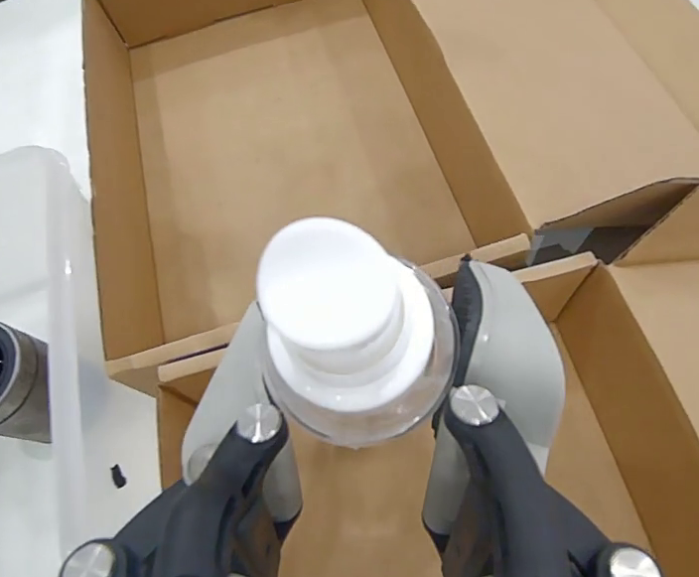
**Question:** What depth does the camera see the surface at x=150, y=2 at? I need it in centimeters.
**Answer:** 38.4 cm

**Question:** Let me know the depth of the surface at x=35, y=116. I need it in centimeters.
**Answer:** 39.9 cm

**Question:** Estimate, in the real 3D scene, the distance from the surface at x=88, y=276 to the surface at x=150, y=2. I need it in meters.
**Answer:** 0.266 m

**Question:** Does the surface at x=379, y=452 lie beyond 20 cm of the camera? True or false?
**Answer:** true

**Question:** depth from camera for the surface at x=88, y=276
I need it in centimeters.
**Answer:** 24.1 cm

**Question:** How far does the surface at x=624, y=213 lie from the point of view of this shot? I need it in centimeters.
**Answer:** 20.2 cm

